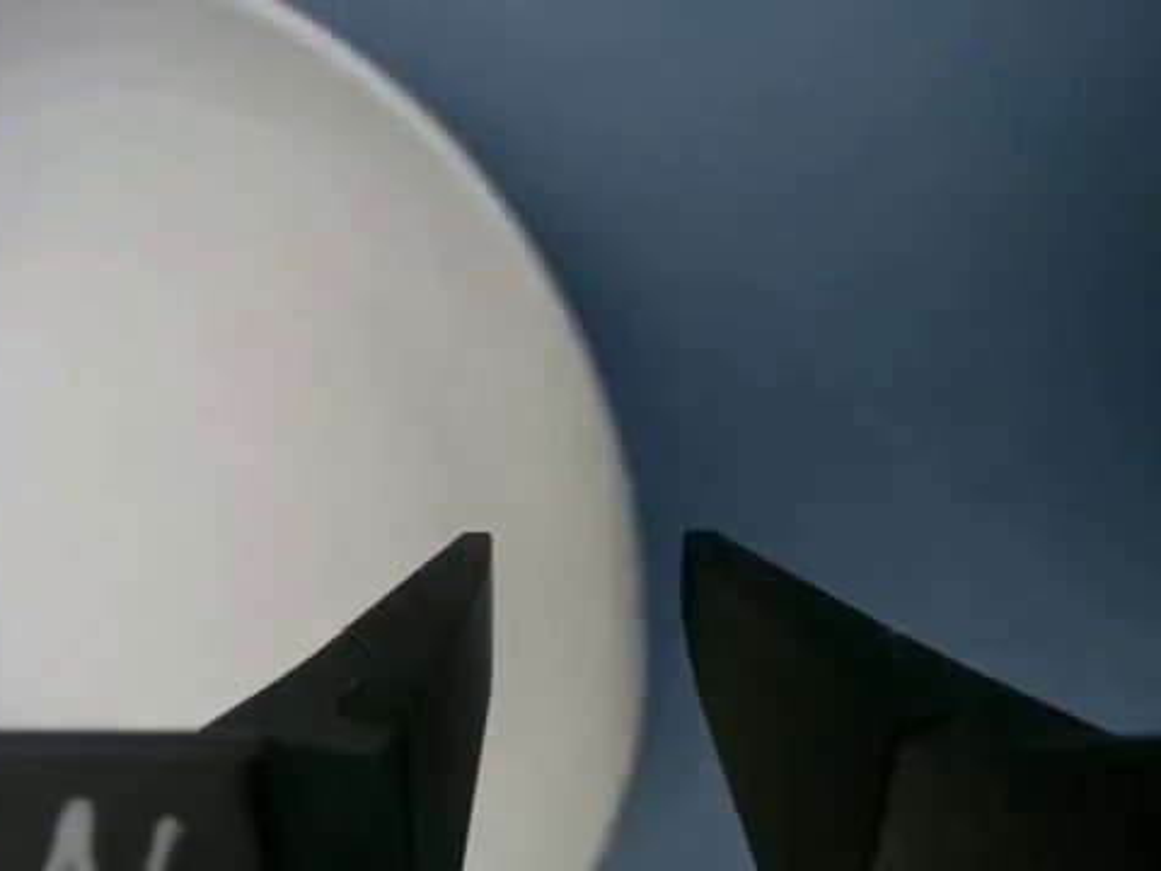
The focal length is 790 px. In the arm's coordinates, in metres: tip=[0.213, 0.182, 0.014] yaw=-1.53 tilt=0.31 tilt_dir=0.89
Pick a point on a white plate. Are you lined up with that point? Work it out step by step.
White plate: pixel (158, 359)
Going straight down, the gripper lands at: (604, 540)
Error right in the picture ≈ -0.087 m
Error up in the picture ≈ 0.030 m
Picture right, in the arm's axes = (cos(yaw), sin(yaw)) = (cos(-1.53), sin(-1.53)) = (0.041, -0.999)
Picture up, in the arm's axes = (-sin(yaw), cos(yaw)) = (0.999, 0.041)
Move = error right × picture right + error up × picture up = -0.087 × (0.041, -0.999) + 0.030 × (0.999, 0.041) = (0.026, 0.088) m
Target = tip + move = (0.213, 0.182) + (0.026, 0.088) = (0.239, 0.270) m
Distance to move = √(0.026² + 0.088²) = 0.092 m
Lined up (within 0.02 m)? 0.092 ≥ 0.02, so no
